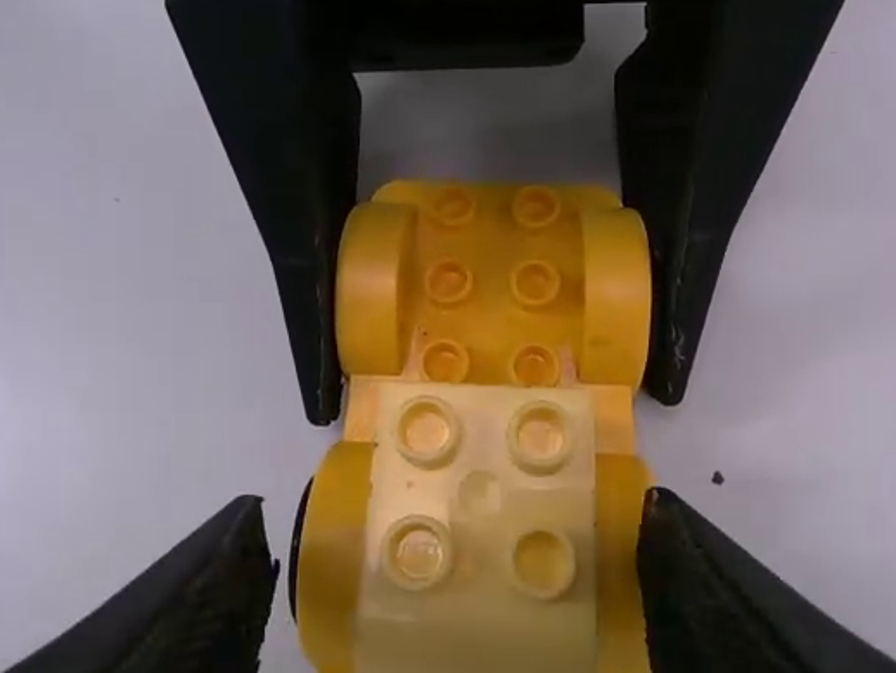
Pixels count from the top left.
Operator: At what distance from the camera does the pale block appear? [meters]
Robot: 0.10
